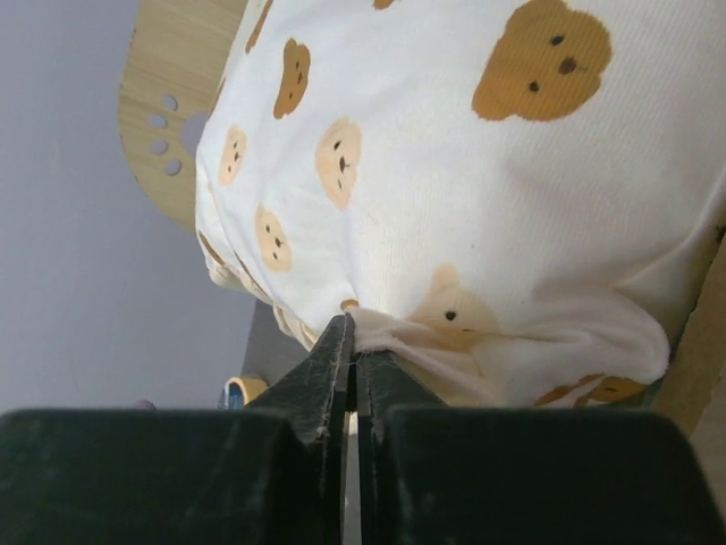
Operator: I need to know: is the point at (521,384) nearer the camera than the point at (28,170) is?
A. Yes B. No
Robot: A
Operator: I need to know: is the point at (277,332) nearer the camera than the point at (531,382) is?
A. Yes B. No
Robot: B
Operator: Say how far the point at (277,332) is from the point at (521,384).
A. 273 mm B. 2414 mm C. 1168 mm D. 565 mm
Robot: D
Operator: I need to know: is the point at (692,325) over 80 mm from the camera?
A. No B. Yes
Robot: B
